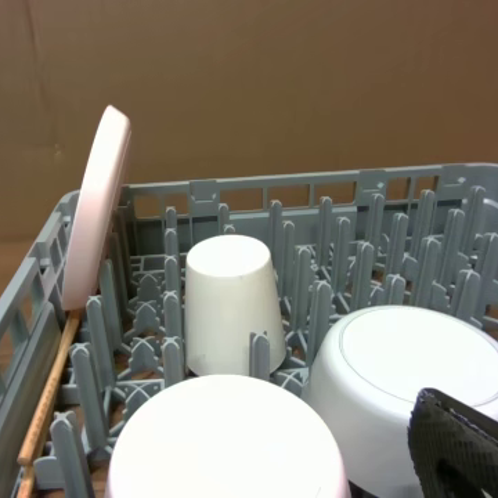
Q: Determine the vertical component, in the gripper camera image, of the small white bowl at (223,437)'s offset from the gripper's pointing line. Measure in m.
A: down 0.083
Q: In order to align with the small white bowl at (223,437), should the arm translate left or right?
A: right
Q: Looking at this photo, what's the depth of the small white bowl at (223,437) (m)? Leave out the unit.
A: 0.191
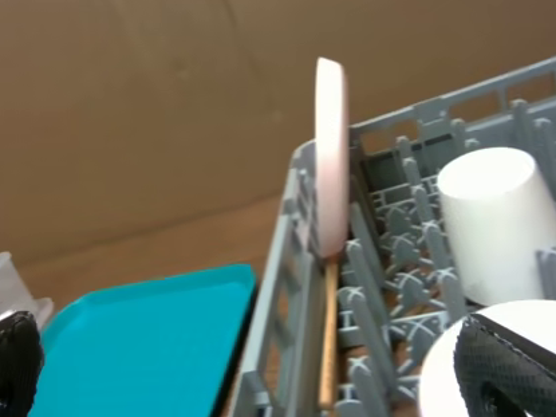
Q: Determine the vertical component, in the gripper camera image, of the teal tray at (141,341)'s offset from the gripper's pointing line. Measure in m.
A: down 0.288
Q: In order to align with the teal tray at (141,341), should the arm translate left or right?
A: left
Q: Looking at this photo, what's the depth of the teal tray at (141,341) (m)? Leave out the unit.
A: 0.472
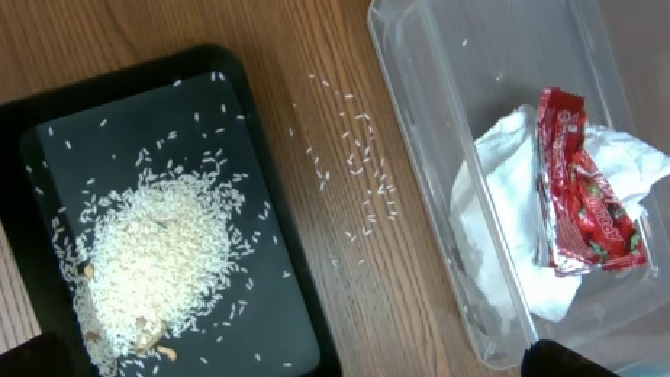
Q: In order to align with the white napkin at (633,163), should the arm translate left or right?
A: right
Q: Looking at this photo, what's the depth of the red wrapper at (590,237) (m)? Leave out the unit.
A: 0.332
